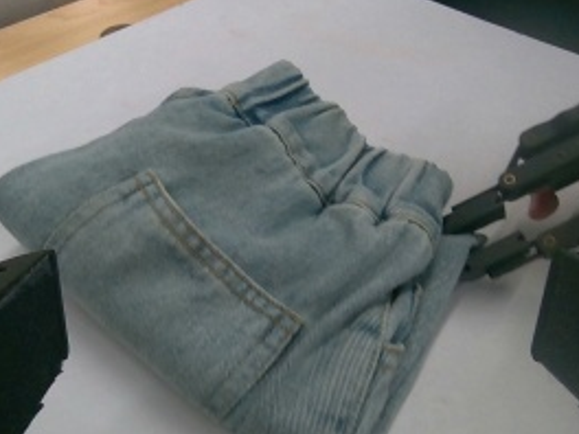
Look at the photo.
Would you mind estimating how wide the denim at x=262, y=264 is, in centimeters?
17.5
